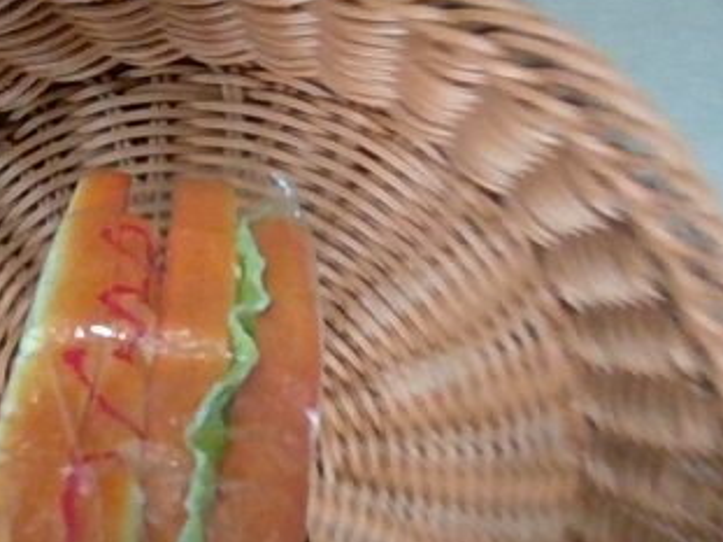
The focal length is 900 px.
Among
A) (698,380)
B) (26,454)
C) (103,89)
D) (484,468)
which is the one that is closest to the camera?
(26,454)

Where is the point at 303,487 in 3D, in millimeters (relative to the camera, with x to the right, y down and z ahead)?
(-9, 31, 131)

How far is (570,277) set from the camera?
0.779 feet

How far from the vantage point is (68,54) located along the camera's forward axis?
227 mm

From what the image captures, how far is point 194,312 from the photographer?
0.146 m

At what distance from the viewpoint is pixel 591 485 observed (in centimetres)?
25.8

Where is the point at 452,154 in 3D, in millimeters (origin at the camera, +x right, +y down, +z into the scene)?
(23, -30, 239)

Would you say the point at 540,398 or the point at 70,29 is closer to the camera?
the point at 70,29

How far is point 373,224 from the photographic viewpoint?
0.245 metres

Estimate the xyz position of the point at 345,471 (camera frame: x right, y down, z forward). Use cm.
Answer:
(-0.5, 5.7, 26.1)

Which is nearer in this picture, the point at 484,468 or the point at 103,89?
the point at 103,89

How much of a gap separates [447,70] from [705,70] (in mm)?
81

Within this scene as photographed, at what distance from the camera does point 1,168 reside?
0.808 feet

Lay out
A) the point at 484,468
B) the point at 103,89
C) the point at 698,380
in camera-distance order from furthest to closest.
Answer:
the point at 484,468
the point at 103,89
the point at 698,380

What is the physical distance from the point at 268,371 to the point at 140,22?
4.51 inches

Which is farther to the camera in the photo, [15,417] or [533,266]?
[533,266]

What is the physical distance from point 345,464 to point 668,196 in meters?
0.116

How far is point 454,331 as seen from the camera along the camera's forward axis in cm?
25.0

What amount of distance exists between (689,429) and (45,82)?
0.609 ft

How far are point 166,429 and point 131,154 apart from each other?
0.126 meters

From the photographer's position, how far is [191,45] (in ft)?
0.747

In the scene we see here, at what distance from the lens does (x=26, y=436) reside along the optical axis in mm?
125

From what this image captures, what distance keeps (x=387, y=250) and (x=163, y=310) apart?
0.351 ft
